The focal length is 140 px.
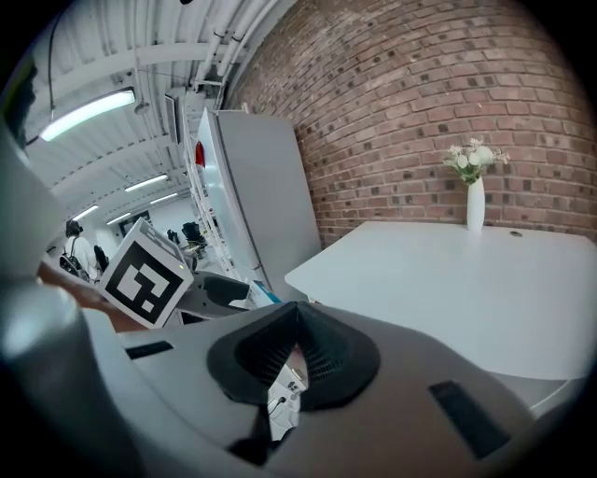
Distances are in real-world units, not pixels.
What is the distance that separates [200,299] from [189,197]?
5.937 metres

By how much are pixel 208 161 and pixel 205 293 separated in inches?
30.73

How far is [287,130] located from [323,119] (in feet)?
0.778

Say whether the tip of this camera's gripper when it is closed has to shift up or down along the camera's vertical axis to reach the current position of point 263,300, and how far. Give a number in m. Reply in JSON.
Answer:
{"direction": "down", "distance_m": 0.041}

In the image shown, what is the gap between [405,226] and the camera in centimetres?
57.5

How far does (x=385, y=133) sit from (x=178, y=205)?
5949 millimetres

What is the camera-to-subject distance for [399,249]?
1.382 ft

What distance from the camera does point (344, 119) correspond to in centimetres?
62.7

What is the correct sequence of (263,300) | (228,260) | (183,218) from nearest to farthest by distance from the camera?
(263,300) → (228,260) → (183,218)

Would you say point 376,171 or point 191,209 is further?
point 191,209

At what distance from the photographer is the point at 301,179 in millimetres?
905

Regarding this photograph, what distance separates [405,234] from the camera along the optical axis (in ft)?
1.650

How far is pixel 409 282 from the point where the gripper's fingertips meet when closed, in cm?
32.5

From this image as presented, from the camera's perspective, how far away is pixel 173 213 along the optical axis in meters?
4.000

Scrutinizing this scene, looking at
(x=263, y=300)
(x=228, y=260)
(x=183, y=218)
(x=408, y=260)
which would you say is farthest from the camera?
(x=183, y=218)

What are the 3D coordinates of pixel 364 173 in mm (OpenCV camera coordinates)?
(351, -339, 690)

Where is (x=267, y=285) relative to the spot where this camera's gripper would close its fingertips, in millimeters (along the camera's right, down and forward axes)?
(-178, 232, 669)

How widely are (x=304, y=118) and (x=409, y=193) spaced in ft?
2.653

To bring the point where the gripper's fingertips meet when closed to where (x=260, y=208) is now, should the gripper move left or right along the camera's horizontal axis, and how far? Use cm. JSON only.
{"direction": "left", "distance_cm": 19.8}

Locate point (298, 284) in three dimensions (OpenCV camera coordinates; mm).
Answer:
(-4, 144, 406)

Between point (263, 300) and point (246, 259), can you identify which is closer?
point (263, 300)

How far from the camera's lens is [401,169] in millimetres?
544

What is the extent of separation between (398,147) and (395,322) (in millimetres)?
705

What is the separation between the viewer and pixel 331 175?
0.846m

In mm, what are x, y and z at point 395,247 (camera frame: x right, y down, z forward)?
(339, 43, 440)

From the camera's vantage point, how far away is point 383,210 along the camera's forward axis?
2.262ft
